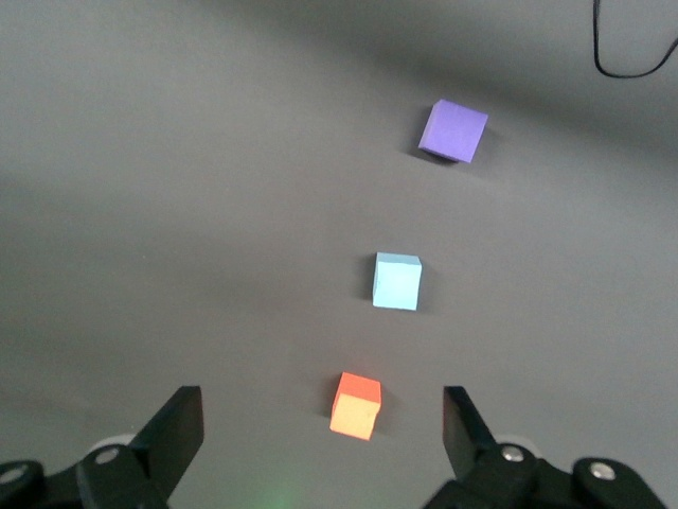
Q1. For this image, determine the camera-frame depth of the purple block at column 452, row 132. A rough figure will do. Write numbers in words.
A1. fifty centimetres

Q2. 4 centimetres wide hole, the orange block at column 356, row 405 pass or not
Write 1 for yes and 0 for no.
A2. 0

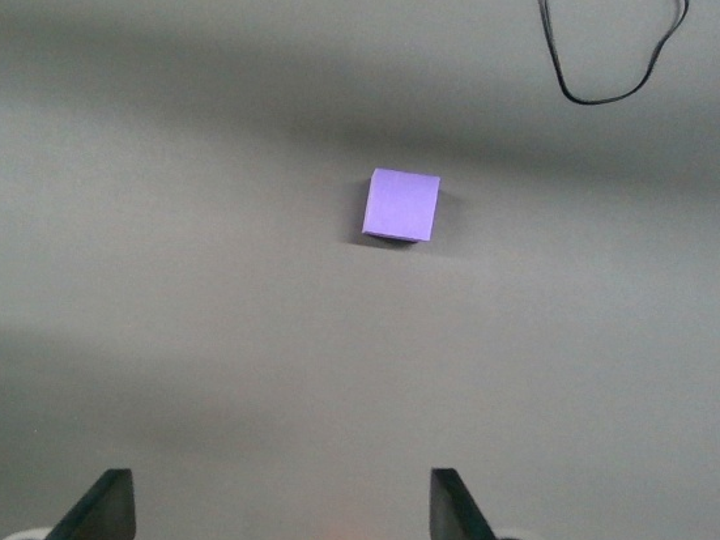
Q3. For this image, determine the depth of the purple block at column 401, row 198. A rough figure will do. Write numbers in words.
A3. forty-eight centimetres

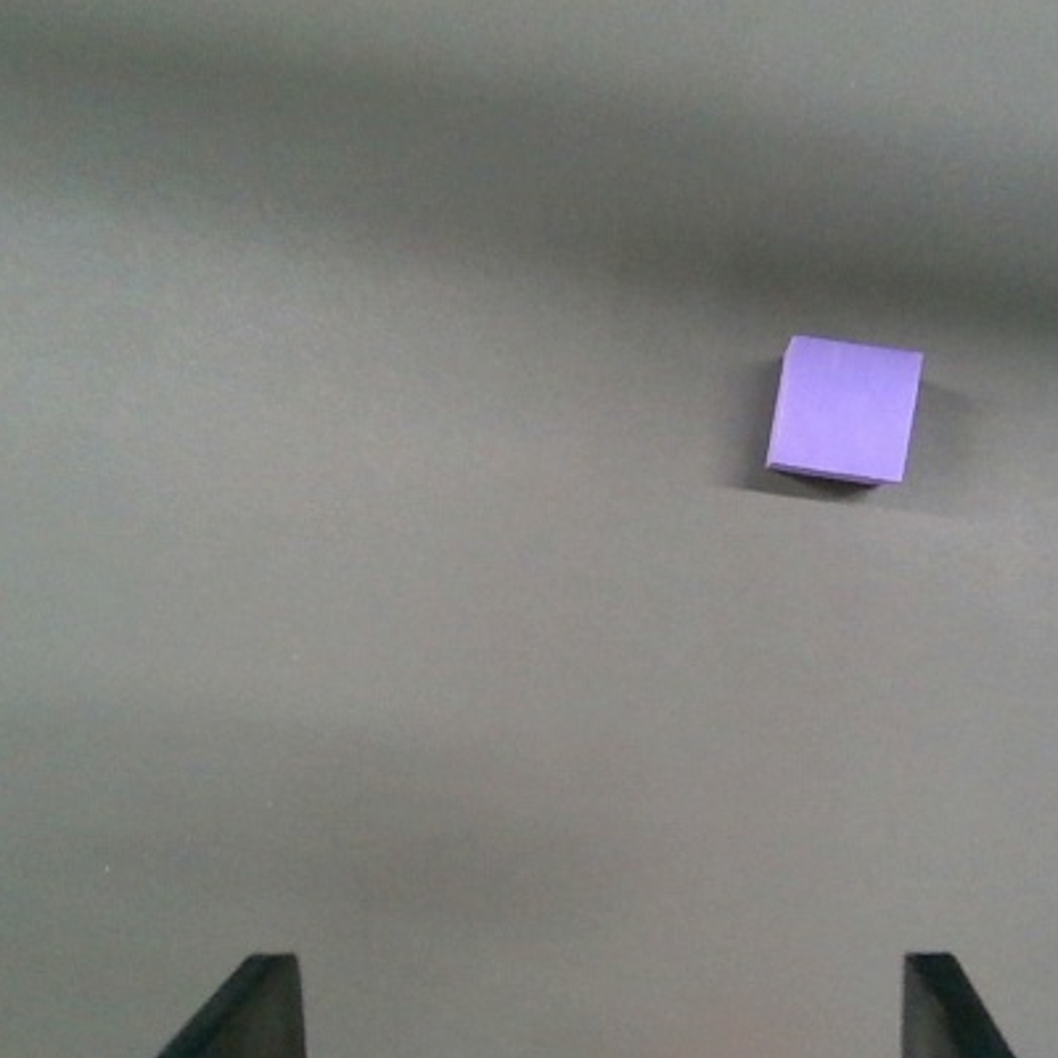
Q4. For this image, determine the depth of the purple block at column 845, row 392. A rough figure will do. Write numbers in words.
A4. forty-eight centimetres

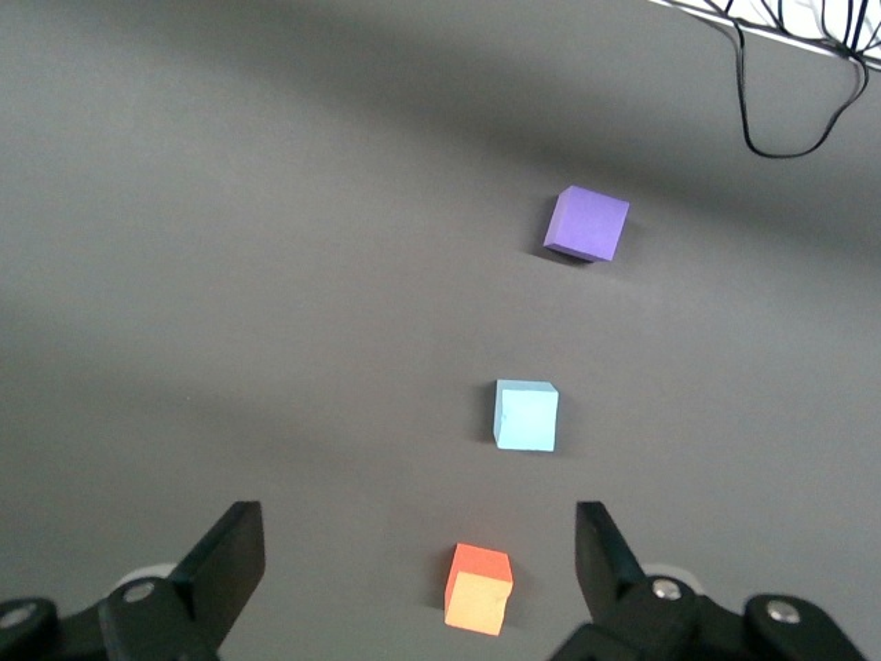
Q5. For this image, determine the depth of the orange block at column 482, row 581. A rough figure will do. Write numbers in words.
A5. fifty-six centimetres

